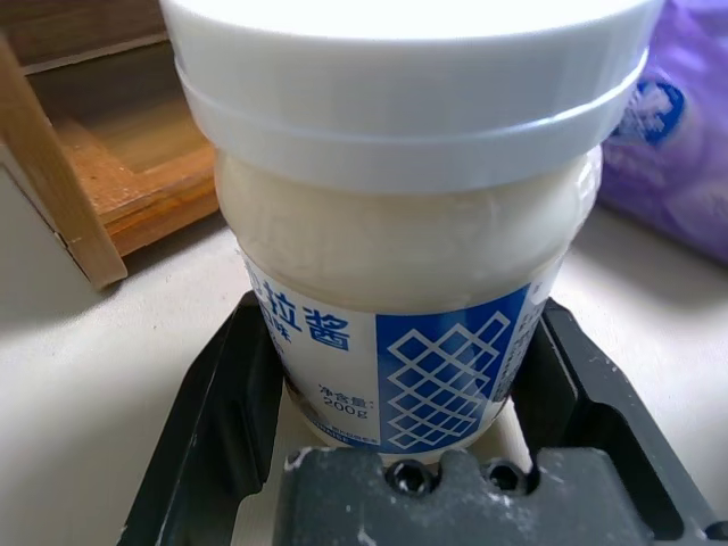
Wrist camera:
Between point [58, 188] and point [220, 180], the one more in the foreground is point [220, 180].
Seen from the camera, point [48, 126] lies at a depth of 11 centimetres.
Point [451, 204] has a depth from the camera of 5 centimetres.
